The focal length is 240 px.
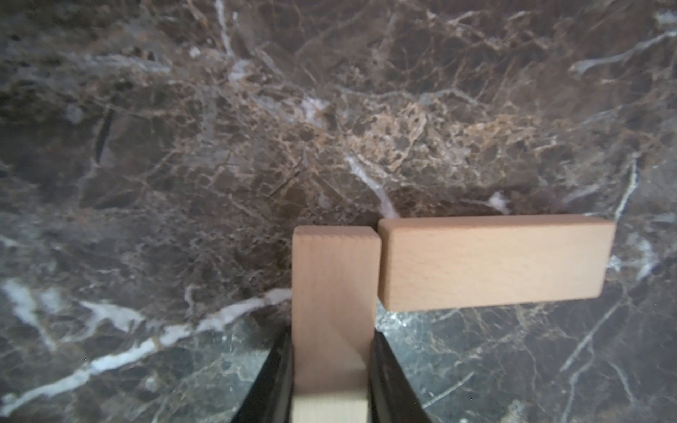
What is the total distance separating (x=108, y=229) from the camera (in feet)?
0.259

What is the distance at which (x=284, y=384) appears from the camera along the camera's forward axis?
2.95 inches

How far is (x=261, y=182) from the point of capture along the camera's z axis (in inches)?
3.23

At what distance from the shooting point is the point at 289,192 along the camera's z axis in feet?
0.276

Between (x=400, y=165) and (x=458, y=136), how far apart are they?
0.079ft

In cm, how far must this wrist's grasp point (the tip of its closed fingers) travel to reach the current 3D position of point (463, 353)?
6.2

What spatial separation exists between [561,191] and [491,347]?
71 mm

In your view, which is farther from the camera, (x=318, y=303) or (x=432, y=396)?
(x=432, y=396)

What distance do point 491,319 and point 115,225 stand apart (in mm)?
152

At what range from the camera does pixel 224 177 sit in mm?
80

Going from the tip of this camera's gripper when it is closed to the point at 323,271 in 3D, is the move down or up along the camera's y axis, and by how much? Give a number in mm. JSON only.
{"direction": "up", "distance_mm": 32}

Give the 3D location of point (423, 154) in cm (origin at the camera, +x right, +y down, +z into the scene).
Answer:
(3.4, -2.0, 8.7)

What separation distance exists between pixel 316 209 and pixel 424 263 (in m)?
0.041

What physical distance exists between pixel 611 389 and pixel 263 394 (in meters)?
0.183

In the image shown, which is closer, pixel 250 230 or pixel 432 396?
pixel 250 230

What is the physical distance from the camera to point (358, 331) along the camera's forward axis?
81 mm

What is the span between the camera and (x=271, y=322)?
0.305ft

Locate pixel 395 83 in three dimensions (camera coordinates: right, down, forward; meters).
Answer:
(0.022, -0.041, 0.081)

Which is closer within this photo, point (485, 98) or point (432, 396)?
point (485, 98)

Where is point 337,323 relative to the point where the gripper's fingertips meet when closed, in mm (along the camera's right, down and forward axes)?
(2, -15, -16)

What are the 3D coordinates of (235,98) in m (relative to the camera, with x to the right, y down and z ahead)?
(-0.031, -0.034, 0.076)

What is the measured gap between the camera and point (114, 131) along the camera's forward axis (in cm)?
7.4

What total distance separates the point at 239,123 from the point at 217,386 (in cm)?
9.6

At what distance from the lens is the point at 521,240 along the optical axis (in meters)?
0.083

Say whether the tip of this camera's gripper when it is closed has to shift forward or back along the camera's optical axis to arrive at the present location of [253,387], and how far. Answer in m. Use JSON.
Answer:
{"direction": "back", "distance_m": 0.028}
